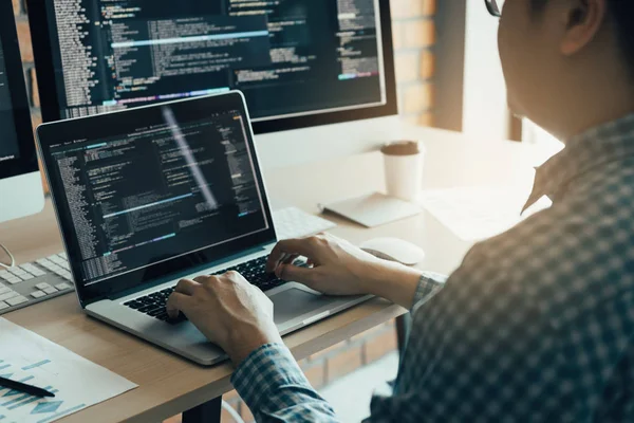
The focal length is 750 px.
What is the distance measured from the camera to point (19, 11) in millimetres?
1553

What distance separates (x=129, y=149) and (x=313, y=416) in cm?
49

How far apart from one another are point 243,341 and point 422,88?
6.02 ft

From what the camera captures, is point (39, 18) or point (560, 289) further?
point (39, 18)

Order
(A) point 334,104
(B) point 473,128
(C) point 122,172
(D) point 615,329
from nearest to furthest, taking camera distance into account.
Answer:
(D) point 615,329
(C) point 122,172
(A) point 334,104
(B) point 473,128

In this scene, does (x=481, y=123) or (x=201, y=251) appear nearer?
(x=201, y=251)

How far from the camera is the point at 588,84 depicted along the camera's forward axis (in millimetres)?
647

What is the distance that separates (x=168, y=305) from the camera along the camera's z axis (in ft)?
3.02

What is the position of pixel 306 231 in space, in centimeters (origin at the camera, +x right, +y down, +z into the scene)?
(-2, 3, 126)

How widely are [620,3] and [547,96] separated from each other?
4.6 inches

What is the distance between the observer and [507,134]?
2.65 metres

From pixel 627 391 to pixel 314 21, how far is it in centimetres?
95

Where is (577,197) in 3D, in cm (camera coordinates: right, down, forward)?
(21, -1, 60)

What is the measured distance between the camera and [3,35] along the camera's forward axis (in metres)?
1.09

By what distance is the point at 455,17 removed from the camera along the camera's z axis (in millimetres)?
2436

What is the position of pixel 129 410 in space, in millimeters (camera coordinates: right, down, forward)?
(-189, 201, 754)

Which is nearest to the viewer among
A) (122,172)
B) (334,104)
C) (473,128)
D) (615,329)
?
(615,329)

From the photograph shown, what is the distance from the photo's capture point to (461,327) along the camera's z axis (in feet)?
1.98

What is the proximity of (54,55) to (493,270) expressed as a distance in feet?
2.67

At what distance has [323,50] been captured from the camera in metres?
1.37

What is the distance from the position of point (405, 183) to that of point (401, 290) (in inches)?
17.5

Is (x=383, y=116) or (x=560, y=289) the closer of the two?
(x=560, y=289)

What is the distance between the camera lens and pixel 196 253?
1.09m
